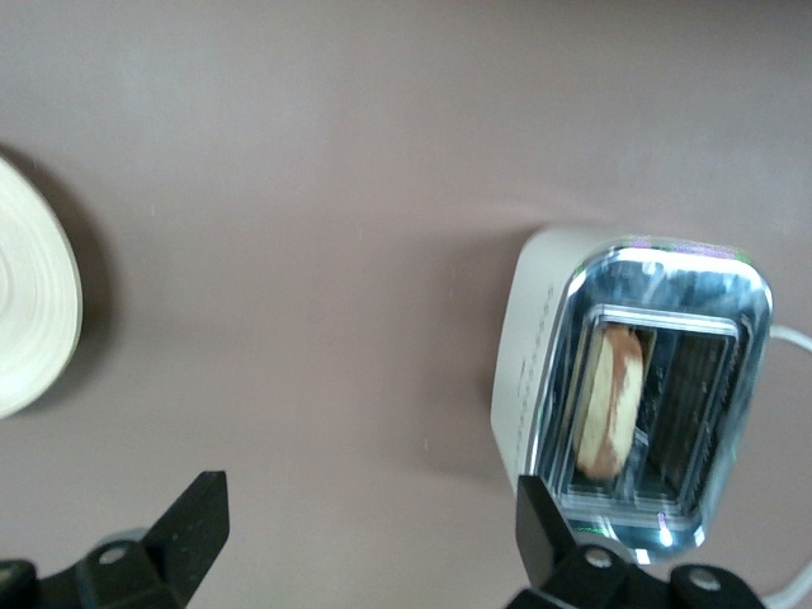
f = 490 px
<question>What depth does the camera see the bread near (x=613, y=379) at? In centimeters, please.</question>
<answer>35 centimeters.</answer>
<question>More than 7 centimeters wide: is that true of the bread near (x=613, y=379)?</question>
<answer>No.</answer>
